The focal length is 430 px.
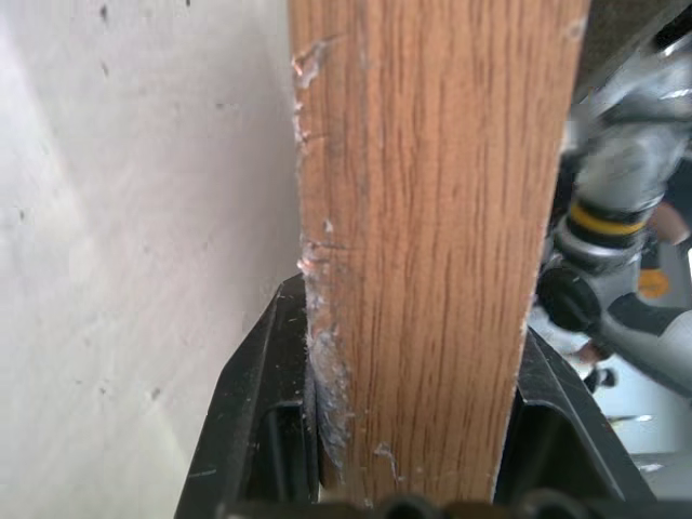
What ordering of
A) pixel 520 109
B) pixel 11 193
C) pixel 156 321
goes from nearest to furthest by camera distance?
pixel 520 109 → pixel 11 193 → pixel 156 321

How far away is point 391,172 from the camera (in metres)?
0.050

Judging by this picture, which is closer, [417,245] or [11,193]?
[417,245]

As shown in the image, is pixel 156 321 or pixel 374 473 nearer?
pixel 374 473

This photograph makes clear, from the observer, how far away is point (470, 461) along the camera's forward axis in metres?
0.060

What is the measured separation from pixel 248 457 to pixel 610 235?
1.091 ft

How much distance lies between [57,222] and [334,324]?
80 millimetres

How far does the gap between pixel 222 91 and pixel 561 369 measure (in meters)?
0.137

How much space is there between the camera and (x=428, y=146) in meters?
0.050

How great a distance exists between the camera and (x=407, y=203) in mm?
51

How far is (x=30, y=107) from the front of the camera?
0.093m

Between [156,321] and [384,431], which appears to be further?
[156,321]

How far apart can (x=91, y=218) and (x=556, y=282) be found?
1.087 ft

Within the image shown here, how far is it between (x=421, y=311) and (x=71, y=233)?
0.089 m

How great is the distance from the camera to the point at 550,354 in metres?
0.070

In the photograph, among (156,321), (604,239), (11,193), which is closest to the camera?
(11,193)

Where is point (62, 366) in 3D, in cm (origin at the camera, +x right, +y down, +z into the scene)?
(-6.6, 2.4, 9.8)

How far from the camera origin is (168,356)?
124 millimetres

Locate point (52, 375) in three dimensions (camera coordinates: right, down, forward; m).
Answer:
(-0.067, 0.026, 0.096)

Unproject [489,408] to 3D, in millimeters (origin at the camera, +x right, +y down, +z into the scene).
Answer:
(19, 20, 57)

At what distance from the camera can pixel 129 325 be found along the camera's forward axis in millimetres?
114

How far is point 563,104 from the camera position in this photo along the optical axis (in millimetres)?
49

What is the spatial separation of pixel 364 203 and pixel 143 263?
89mm
